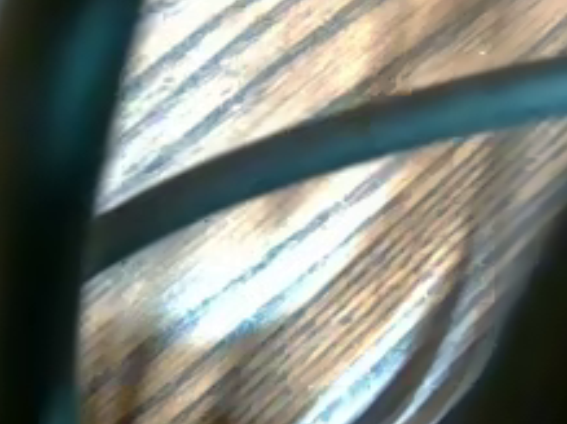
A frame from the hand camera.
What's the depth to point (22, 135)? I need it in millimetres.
81
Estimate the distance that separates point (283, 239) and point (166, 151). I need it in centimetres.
1.9
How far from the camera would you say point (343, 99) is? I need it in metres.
0.102
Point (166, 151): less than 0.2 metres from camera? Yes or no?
Yes.
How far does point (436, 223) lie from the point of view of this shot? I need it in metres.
0.113
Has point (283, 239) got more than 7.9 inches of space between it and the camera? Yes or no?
No.
